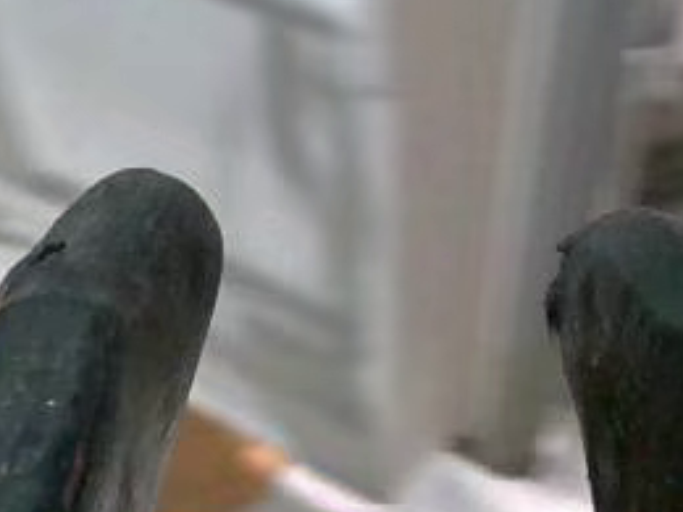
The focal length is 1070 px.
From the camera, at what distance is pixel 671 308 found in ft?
0.253

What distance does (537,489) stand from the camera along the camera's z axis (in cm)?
87.8

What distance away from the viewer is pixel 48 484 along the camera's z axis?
0.191 ft

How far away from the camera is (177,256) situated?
90 millimetres
